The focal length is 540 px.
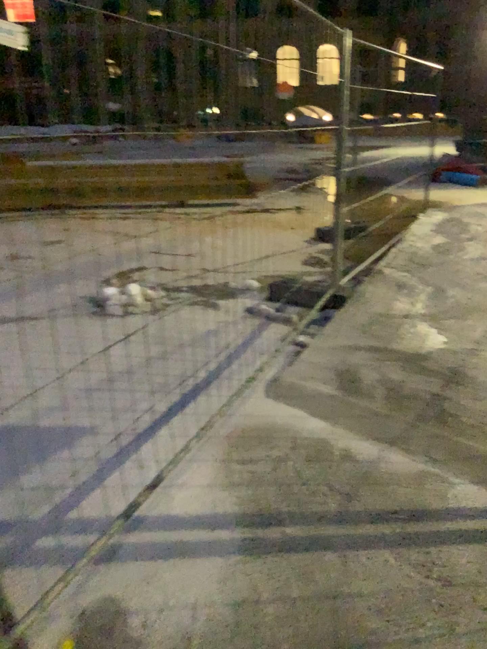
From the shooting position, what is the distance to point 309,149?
10.9 ft

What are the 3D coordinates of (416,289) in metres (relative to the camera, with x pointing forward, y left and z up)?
(4.27, -1.37, 0.22)

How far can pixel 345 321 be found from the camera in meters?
3.76

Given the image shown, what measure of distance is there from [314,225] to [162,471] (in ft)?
6.61

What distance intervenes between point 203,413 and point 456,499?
4.06 feet

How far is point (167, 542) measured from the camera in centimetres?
188

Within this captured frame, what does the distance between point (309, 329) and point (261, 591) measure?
216cm

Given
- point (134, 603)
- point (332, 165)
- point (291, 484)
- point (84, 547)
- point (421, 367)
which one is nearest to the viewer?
point (134, 603)

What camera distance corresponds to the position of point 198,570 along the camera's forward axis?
1.77 m

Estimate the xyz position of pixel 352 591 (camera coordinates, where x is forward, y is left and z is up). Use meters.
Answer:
(1.69, -0.34, -0.86)

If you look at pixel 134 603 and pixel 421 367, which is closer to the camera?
pixel 134 603

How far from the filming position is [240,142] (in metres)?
2.38

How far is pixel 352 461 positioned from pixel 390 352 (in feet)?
3.65

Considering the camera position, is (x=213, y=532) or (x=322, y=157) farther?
(x=322, y=157)

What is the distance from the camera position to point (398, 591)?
169 cm

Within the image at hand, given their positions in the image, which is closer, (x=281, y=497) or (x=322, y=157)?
(x=281, y=497)

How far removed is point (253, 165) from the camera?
8.38 ft

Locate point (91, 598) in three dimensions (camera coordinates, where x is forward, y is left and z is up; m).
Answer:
(1.66, 0.47, -0.87)

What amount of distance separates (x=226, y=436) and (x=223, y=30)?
173 centimetres

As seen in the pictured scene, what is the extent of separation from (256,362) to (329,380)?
478mm

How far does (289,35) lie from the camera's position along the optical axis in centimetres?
281

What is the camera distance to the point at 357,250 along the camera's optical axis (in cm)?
492

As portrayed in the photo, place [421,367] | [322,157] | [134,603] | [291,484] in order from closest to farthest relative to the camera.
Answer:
[134,603]
[291,484]
[421,367]
[322,157]
